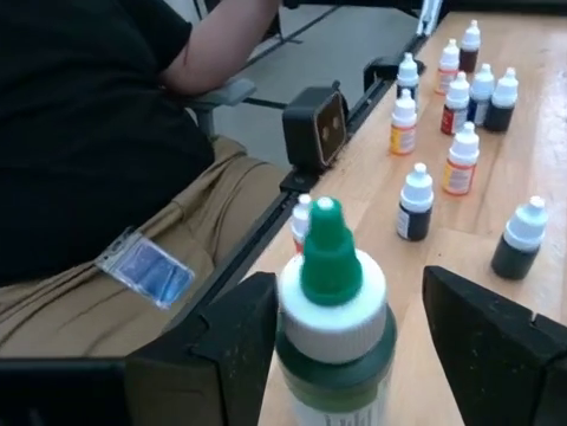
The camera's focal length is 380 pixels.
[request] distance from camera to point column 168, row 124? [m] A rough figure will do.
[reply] approx. 0.60 meters
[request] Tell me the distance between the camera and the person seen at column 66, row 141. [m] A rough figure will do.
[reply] approx. 0.49 meters
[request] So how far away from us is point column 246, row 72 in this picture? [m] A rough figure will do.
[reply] approx. 2.61 meters
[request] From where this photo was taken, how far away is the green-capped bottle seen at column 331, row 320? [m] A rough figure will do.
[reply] approx. 0.09 meters
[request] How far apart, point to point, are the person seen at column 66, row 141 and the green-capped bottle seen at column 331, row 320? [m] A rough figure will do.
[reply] approx. 0.50 meters
